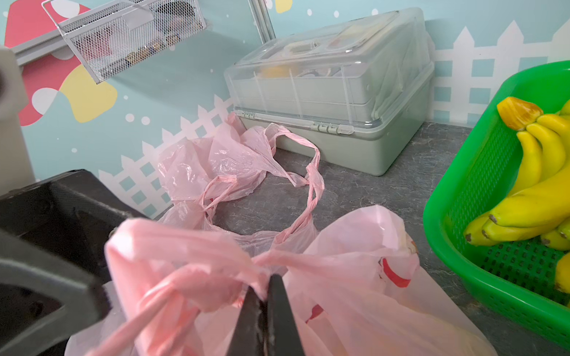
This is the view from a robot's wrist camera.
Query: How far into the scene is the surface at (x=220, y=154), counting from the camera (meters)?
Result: Approximately 0.60m.
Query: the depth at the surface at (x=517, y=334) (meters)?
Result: 0.27m.
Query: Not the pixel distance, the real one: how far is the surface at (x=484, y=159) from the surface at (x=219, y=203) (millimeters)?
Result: It's about 479mm.
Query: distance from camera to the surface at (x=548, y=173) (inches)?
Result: The depth is 13in.
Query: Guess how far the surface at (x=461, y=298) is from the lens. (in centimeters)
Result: Roughly 30cm.
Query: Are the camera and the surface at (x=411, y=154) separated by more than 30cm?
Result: Yes.
